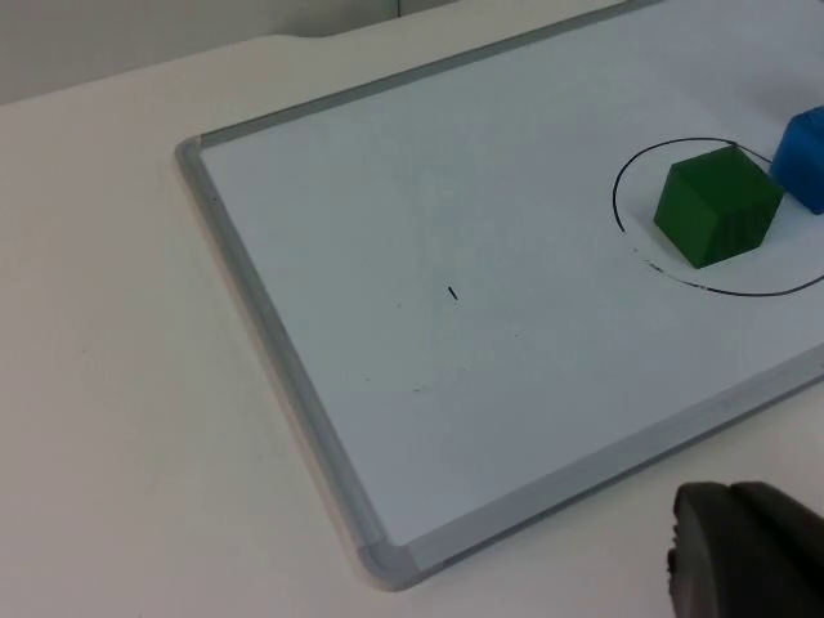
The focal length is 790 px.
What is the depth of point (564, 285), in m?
0.503
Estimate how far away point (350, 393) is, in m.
0.459
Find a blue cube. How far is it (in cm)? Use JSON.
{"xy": [796, 170], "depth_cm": 51.4}
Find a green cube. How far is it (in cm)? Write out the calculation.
Location: (719, 202)
Edges: (674, 164), (756, 246)
Size in pixels = sqrt((756 - 674)**2 + (246 - 164)**2) = 116 px
Physical size ~ 7.6 cm
Distance from the camera = focal length * physical size / size in pixels = 790 * 7.6 / 116 = 51.8 cm
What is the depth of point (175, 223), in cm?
56.1
